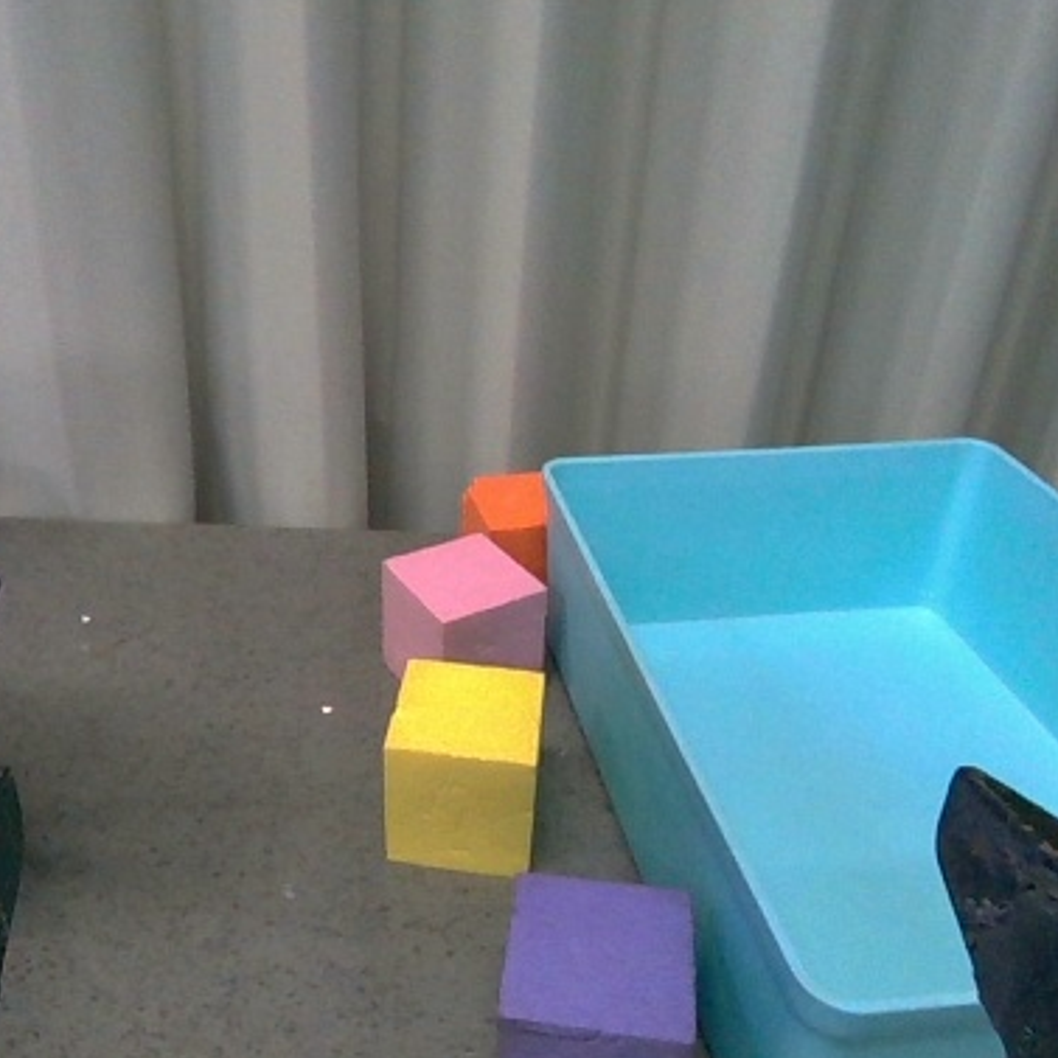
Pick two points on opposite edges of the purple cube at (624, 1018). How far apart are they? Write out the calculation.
Physical size ≈ 5.8 cm
Edges: (499, 1010), (695, 1023)
Size in the image = sqrt((695 - 499)^2 + (1023 - 1010)^2) = 196 px
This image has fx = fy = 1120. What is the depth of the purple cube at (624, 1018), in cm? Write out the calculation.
Depth = focal length * physical size / size in the image = 1120 * 5.8 / 196 = 33.1 cm
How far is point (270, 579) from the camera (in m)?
0.661
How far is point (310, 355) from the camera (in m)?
0.670
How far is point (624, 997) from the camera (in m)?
0.338
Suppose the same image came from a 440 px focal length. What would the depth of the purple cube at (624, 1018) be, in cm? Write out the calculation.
Depth = focal length * physical size / size in the image = 440 * 5.8 / 196 = 13.0 cm
